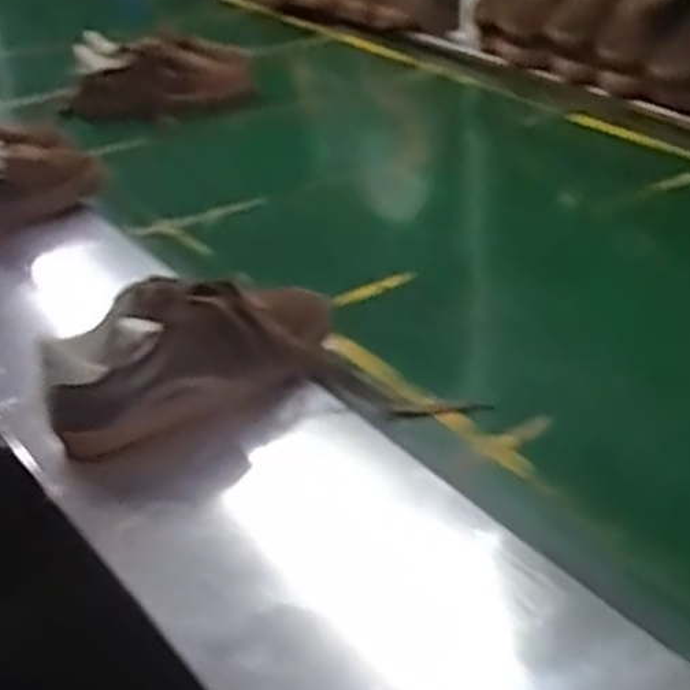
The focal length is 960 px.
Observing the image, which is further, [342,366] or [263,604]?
[342,366]

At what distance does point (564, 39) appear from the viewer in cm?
150.7

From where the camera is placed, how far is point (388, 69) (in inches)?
68.00

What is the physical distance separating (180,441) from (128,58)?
92.5cm

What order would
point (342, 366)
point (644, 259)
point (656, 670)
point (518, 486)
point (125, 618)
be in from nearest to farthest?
point (656, 670), point (518, 486), point (342, 366), point (125, 618), point (644, 259)

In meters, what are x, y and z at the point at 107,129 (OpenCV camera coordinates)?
(-0.347, -0.314, 1.520)

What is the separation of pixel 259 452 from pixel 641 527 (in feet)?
1.104

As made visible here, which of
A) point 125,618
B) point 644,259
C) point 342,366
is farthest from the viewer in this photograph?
point 644,259

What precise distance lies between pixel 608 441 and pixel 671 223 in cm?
55.0

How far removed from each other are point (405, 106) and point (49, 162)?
0.768m

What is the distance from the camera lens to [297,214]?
1.290 meters

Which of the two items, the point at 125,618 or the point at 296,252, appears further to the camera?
the point at 296,252

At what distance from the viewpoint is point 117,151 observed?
154.0 cm

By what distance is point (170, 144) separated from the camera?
5.191 feet

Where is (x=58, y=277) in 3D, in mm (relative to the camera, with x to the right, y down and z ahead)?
(-334, -76, 1190)

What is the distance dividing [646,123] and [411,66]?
1.548 feet

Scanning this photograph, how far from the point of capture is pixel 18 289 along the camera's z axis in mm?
1185

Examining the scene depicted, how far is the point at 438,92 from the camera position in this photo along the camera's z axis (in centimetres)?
172.4

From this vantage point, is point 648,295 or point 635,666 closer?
point 635,666

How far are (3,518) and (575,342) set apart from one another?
0.730 meters

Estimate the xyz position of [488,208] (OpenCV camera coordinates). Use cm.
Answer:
(26.5, -24.8, 179.1)

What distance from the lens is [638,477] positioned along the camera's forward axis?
2.443ft

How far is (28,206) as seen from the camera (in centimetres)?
120.0
